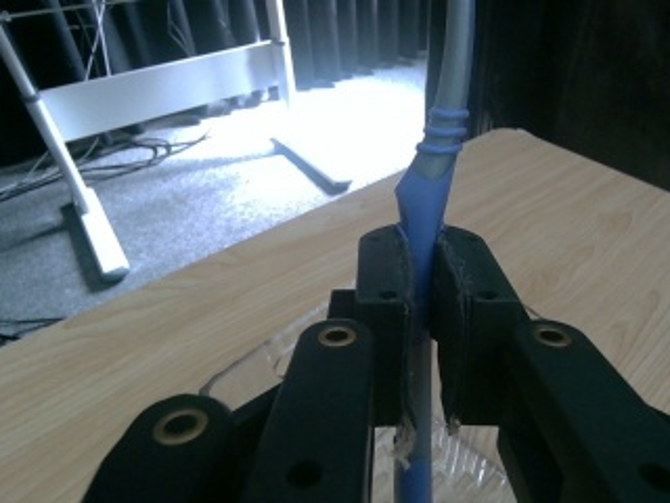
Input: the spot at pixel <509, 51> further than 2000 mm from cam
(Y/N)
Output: N
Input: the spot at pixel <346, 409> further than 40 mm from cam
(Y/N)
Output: Y
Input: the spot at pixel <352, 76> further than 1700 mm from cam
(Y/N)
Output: Y
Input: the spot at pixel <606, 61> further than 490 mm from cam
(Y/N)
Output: Y
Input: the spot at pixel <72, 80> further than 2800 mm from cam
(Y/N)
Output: N
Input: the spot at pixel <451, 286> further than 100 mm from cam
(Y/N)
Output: N
